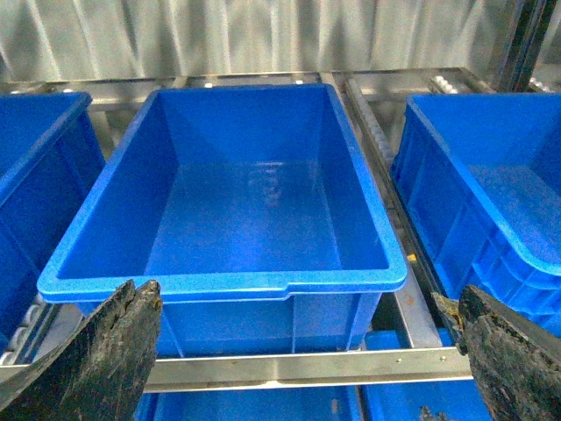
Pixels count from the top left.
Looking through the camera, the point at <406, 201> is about 61.7 cm away.
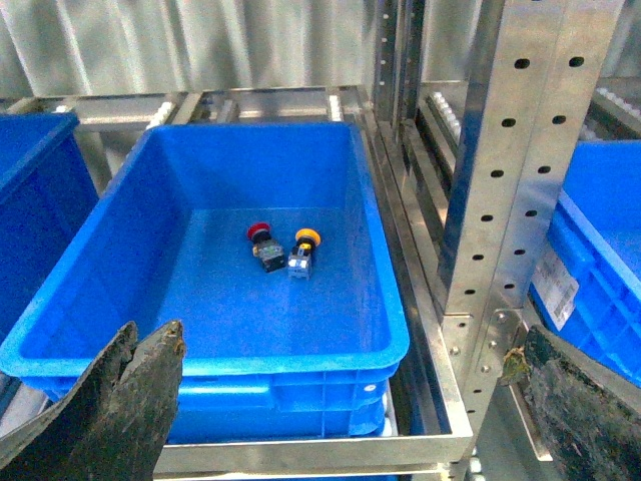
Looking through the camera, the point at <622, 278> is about 37.3 cm away.
